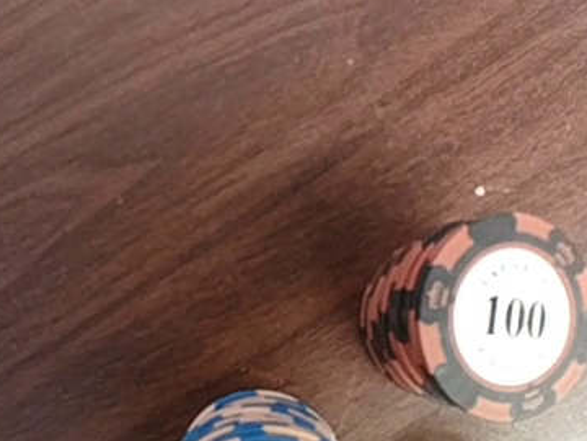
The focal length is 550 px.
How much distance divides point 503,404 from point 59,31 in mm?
146

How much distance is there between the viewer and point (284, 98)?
0.470 ft

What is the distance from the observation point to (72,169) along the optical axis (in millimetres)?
136

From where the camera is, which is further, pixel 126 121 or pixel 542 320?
pixel 126 121

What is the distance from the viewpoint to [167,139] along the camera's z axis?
139 millimetres

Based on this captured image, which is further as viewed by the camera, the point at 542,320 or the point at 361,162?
the point at 361,162

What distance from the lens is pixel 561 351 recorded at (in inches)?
3.87

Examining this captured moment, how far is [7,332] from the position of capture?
12.8 centimetres

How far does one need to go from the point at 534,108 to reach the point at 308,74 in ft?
0.219

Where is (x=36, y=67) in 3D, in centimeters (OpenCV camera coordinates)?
(-7.1, -4.4, 13.9)

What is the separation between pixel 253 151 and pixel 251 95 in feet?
0.050

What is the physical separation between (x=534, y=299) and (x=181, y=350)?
0.083 metres

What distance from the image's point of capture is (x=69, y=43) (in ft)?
0.462

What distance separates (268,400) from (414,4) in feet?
0.381

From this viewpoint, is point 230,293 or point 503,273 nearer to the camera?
point 503,273

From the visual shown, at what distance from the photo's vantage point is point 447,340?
97 mm

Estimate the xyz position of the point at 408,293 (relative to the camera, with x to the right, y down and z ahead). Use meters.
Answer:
(0.022, 0.014, 0.104)

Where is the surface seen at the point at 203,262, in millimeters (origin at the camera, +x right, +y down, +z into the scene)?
(-23, 10, 135)

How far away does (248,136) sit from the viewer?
141 millimetres

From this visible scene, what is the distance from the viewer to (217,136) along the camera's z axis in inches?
5.52

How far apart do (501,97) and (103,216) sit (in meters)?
0.115
